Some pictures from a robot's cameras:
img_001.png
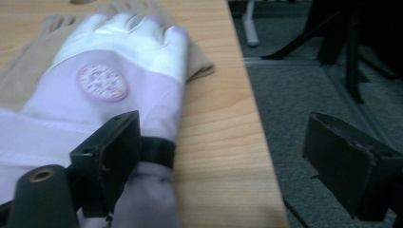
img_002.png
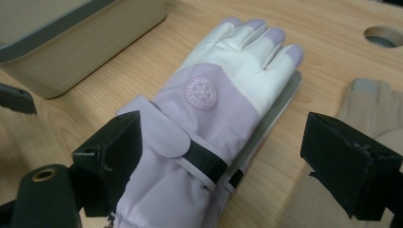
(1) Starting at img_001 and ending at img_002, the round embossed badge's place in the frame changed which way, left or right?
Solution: right
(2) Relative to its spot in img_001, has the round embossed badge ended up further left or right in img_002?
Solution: right
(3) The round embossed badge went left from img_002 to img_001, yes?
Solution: yes
